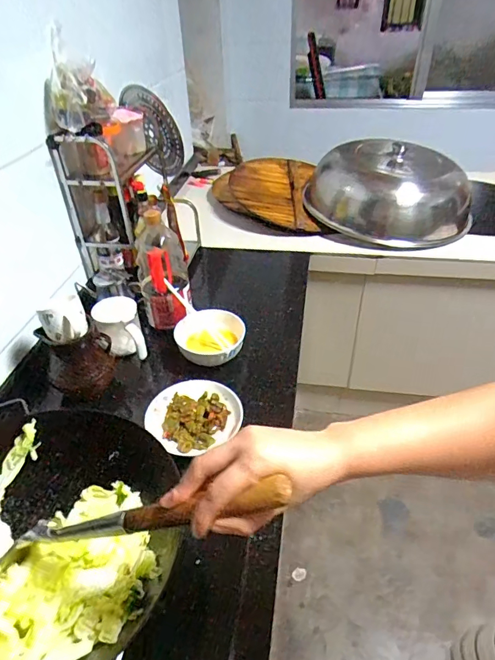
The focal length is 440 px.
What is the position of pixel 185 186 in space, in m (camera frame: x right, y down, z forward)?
(-0.260, -0.598, 1.812)

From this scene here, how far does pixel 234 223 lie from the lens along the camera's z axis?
1.56 metres

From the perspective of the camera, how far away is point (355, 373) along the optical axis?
1727mm

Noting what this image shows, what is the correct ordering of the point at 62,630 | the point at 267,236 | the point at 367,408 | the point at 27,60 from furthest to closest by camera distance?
the point at 367,408, the point at 267,236, the point at 27,60, the point at 62,630

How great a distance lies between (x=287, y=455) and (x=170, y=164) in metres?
1.11

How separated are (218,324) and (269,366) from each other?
153 millimetres

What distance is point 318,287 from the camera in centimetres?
143.9

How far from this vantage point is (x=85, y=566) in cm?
52.1

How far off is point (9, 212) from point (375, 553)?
1.45m

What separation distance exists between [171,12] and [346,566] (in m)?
2.08

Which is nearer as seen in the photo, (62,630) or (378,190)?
(62,630)

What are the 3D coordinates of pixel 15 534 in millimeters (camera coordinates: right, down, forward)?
(-316, 279, 594)

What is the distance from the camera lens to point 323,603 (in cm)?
130.1

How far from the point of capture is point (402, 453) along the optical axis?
1.276ft

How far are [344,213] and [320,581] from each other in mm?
1151

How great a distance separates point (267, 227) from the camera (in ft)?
4.74

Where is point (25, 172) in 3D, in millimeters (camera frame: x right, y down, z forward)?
(-498, -353, 976)

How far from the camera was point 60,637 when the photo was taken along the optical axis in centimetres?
46.0

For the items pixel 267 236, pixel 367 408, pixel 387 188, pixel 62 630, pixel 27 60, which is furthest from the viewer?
pixel 367 408

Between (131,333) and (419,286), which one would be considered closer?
(131,333)

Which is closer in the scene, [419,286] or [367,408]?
[419,286]

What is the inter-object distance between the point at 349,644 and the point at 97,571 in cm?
104.1

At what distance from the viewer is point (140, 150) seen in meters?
1.15
